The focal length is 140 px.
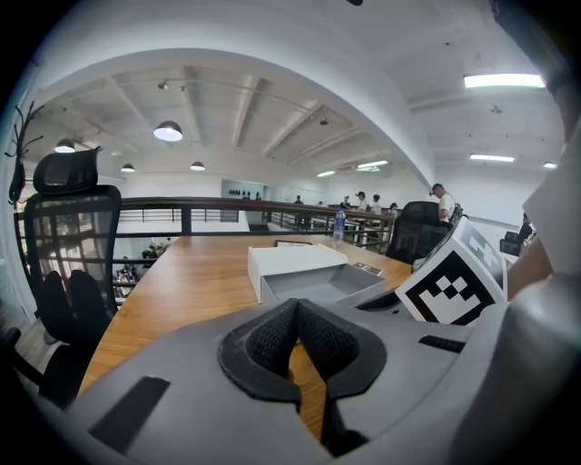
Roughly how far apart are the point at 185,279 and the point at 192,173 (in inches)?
251.53

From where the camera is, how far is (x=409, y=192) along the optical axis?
415.1 centimetres

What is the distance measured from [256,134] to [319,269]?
222.36 inches

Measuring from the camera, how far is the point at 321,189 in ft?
20.049

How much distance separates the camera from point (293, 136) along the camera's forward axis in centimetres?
423.3

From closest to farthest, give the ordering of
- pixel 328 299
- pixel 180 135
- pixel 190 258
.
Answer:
pixel 328 299 < pixel 190 258 < pixel 180 135

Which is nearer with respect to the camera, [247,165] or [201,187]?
[201,187]

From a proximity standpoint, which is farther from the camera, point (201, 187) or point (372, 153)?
point (201, 187)

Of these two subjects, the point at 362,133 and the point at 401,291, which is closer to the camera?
the point at 401,291

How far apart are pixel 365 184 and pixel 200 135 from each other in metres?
6.882

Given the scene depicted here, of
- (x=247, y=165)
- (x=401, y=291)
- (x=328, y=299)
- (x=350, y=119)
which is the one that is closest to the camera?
(x=401, y=291)

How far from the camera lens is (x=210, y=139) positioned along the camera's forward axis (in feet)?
14.257

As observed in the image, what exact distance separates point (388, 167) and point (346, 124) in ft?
9.514

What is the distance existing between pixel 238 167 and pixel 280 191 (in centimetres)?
214.5

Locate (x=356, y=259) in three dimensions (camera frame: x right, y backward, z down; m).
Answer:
(0.289, -0.599, 0.131)

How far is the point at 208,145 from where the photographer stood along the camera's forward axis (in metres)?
4.610

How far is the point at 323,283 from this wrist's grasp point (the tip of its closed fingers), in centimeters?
26.8

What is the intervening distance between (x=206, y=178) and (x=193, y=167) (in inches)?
40.40

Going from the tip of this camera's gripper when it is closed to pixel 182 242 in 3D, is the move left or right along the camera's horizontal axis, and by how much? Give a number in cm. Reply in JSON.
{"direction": "left", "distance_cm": 53.6}

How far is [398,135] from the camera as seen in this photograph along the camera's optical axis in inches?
66.12

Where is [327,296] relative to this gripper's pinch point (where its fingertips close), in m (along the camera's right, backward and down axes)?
(0.069, -0.187, 0.099)

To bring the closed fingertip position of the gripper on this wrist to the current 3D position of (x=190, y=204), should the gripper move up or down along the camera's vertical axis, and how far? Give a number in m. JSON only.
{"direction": "up", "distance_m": 0.217}

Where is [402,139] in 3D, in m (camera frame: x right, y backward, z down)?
(1.902, -1.756, -1.611)

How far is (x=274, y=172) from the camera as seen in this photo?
6231mm

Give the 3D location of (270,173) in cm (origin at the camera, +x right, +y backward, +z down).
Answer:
(-112.4, -613.2, -274.9)

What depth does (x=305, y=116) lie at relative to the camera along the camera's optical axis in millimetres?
2993

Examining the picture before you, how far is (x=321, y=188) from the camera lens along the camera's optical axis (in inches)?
240.47
